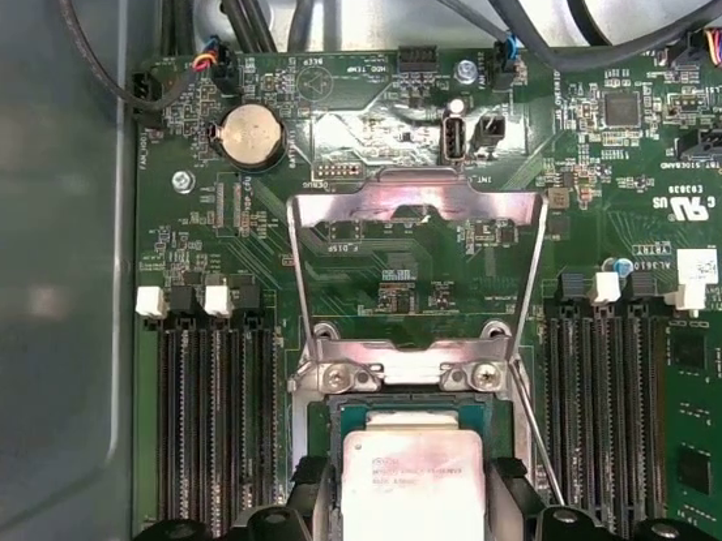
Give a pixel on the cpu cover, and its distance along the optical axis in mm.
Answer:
(415, 201), 169 mm

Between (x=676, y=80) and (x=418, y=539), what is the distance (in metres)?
0.17

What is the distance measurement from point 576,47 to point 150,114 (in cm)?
14.1

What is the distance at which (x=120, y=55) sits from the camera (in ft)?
0.56

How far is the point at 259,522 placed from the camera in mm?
107

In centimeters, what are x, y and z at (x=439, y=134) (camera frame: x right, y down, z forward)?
(2.6, -4.5, 17.1)

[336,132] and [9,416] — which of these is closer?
[9,416]

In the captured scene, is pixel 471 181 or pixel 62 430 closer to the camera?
pixel 62 430

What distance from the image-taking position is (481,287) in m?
0.17

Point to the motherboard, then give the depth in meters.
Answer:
(396, 290), 0.168 meters

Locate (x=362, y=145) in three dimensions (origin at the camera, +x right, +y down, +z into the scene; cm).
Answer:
(0.1, -4.2, 17.2)

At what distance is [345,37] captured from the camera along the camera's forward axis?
19.0cm

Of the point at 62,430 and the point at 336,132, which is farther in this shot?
the point at 336,132

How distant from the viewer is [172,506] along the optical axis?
16.5cm

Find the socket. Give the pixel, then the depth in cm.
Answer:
(410, 407), 16.0 cm

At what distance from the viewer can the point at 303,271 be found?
0.551ft

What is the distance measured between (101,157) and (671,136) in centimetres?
18.3

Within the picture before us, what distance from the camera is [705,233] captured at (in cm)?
16.4

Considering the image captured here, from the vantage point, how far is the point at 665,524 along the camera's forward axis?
0.10 m
